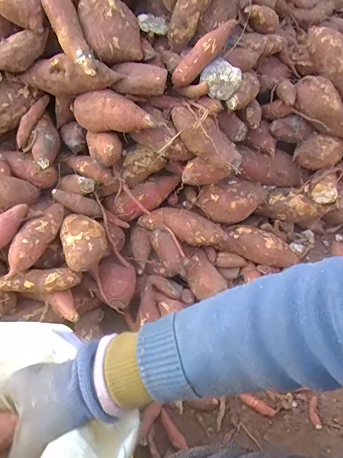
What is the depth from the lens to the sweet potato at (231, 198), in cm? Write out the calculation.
Edge pixels: (196, 199), (265, 198)
True span parallel to the image plane ≈ 13.1 cm
Span in pixels = √((265 − 196)² + (199 − 198)²) = 69 px
Focal length ≈ 370 px
Distance = focal length × true span / span in pixels = 370 × 13.1 / 69 = 70.2 cm
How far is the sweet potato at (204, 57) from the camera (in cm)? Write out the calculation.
Edge pixels: (235, 19), (173, 84)
True span parallel to the image plane ≈ 13.4 cm
Span in pixels = √((235 − 173)² + (84 − 19)²) = 90 px
Distance = focal length × true span / span in pixels = 370 × 13.4 / 90 = 55.1 cm
